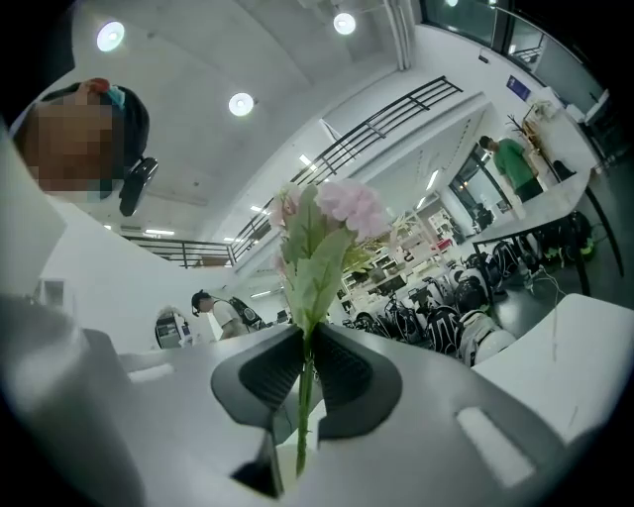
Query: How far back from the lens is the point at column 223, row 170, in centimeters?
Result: 374.3 cm.
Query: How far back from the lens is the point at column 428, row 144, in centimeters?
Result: 194.6 cm.
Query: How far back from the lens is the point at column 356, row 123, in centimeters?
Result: 268.7 cm.
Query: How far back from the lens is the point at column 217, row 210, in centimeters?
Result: 474.9 cm.
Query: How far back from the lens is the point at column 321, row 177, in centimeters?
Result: 319.4 cm.
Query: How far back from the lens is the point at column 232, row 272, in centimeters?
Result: 388.3 cm.
